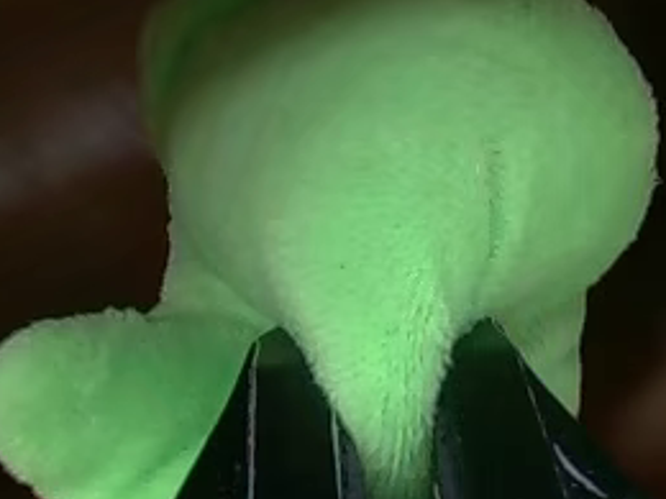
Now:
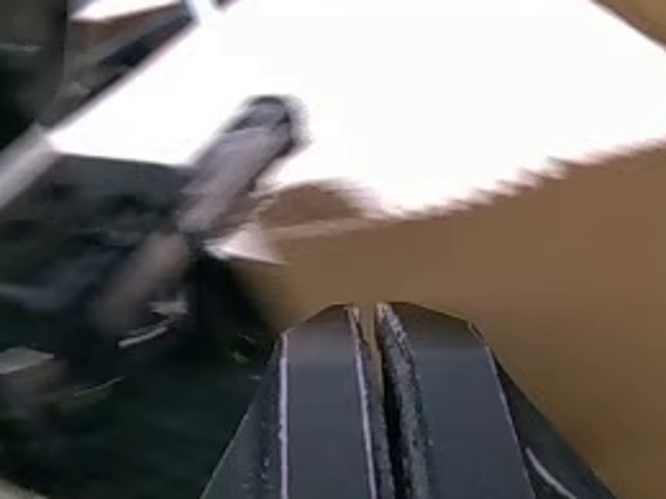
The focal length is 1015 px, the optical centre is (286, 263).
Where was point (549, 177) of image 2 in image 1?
moved
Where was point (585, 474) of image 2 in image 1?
on the gripper
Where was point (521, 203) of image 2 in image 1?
moved
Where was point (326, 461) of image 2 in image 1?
on the gripper
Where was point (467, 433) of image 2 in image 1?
on the gripper
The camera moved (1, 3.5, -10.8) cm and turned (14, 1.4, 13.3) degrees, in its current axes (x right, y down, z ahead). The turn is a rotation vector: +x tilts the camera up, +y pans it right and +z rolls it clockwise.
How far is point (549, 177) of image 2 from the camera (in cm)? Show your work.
Same point in image 1: it moved, so can't triangulate
Depth ≈ 8.8 cm
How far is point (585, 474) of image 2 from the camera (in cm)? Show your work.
Same point in image 1: it moves with the camera, so can't triangulate
Depth ≈ 7.2 cm
